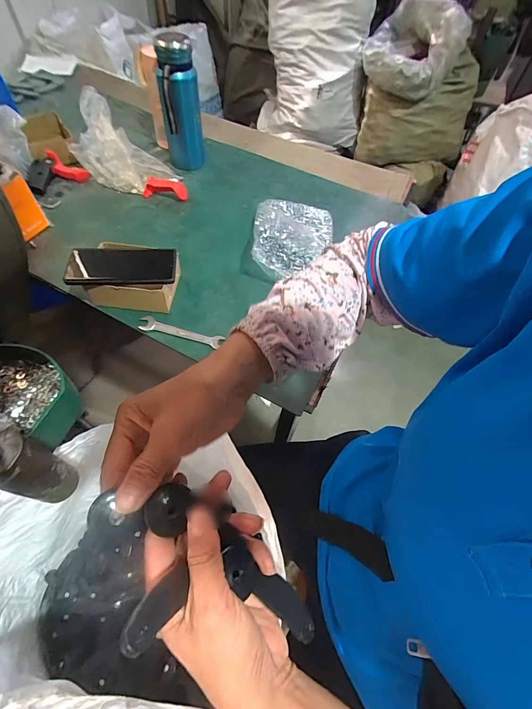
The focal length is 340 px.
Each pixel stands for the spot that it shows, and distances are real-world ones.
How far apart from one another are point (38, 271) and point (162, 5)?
108.1 cm

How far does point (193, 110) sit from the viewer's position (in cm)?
63.2

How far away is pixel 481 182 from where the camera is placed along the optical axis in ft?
3.28

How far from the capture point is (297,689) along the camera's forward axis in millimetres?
210

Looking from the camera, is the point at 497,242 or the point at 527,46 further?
the point at 527,46

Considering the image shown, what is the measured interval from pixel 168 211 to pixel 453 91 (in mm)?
953

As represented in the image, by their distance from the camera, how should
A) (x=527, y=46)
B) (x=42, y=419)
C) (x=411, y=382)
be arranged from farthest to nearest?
(x=411, y=382) → (x=527, y=46) → (x=42, y=419)

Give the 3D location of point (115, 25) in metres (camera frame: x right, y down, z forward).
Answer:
(-0.377, -0.827, 0.842)

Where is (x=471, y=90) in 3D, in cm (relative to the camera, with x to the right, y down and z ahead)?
(60.6, -77.7, 98.7)

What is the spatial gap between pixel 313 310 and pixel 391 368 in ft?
3.82

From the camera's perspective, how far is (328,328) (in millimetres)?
320

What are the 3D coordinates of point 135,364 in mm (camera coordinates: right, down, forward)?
(-504, 39, 1295)

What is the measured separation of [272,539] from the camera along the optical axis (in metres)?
0.36

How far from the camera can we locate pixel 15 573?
1.581ft

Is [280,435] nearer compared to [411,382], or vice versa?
[280,435]

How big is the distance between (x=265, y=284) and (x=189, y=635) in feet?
1.69

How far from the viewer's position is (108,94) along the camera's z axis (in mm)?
721

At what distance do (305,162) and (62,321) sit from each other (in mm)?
889

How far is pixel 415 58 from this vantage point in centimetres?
94.2

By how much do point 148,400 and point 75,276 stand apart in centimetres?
33.2

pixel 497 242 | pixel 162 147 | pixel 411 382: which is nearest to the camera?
pixel 497 242

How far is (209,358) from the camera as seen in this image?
257 millimetres

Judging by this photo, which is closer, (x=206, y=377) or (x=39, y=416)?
(x=206, y=377)
